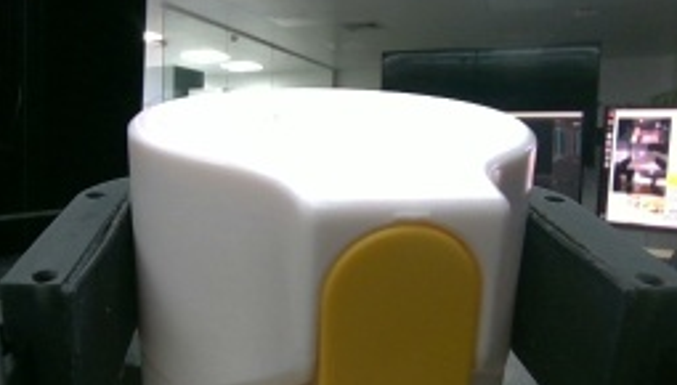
Q1. whether the spot at pixel (x=187, y=14) is farther from the viewer than the spot at pixel (x=556, y=264)
A1. yes

Q2. whether the spot at pixel (x=434, y=319) is farther from the viewer than the spot at pixel (x=11, y=88)
A2. no

Q3. What's the depth of the spot at pixel (x=646, y=33) in this frame? Reply in plain English.
A3. Its depth is about 5.70 metres.

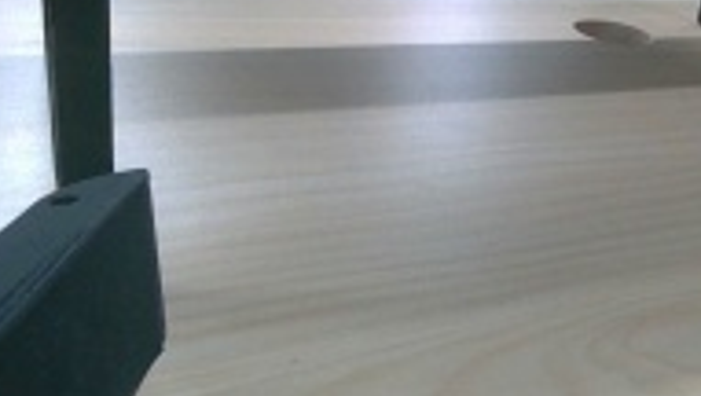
Q4. whether the spot at pixel (x=655, y=225) is farther from the viewer than the spot at pixel (x=680, y=320)
A4. yes

Q5. whether the spot at pixel (x=306, y=287) is farther from the viewer than the spot at pixel (x=34, y=60)
A5. no

Q6. What's the depth of the spot at pixel (x=269, y=207) in this frame? Reply in plain English.
A6. Its depth is about 0.28 metres.

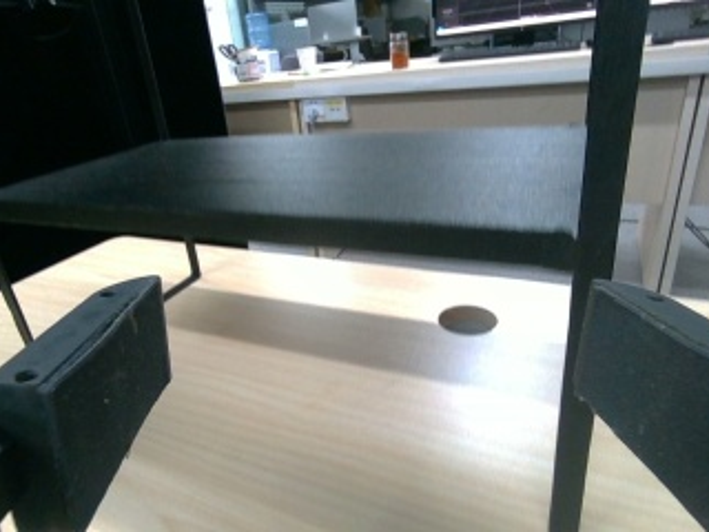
Q7. whether the spot at pixel (x=599, y=473) is farther from the viewer than the spot at pixel (x=406, y=315)
A7. no

Q8. whether the spot at pixel (x=34, y=218) is farther from the viewer than the spot at pixel (x=504, y=107)
A8. no

Q9. What's the depth of the spot at pixel (x=468, y=420) in this frame? Reply in plain English.
A9. Its depth is about 0.33 metres.

